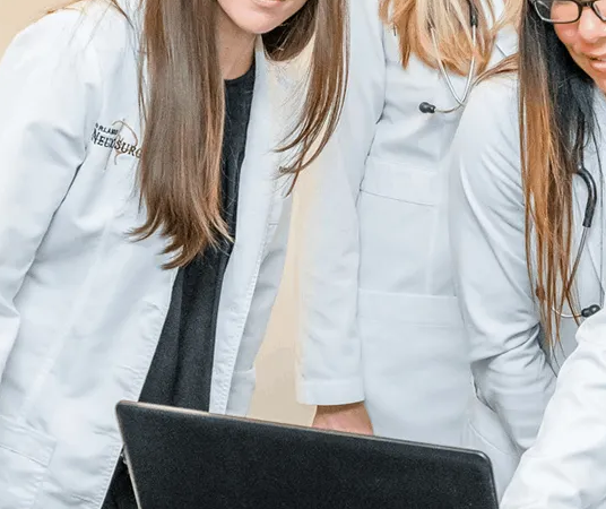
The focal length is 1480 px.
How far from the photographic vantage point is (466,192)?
200cm

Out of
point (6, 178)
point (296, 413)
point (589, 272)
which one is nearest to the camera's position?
point (6, 178)

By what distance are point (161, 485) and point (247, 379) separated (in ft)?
2.49

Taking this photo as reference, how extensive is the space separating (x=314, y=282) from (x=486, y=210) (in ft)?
1.17

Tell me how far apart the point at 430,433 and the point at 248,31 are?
746 millimetres

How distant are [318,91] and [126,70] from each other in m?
0.26

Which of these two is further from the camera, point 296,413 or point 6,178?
point 296,413

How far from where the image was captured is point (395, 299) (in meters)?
2.23

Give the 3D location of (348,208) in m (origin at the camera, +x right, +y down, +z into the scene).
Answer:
(0.07, -0.07, 2.22)

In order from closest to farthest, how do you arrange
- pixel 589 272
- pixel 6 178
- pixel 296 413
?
1. pixel 6 178
2. pixel 589 272
3. pixel 296 413

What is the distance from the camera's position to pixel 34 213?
1.68 metres

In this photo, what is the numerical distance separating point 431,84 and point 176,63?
52cm

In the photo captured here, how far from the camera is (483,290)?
201cm

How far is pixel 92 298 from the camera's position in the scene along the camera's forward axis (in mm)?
1749

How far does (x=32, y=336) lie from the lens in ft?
5.72

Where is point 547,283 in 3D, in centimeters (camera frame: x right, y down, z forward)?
(32, 4, 195)

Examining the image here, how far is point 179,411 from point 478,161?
91cm

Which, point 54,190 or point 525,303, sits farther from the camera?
point 525,303

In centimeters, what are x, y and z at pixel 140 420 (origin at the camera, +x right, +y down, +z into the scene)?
(-13, 13, 119)

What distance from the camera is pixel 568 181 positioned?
1.92 m

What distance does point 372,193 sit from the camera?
2.23 m

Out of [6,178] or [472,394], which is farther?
[472,394]

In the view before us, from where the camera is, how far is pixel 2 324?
1674mm
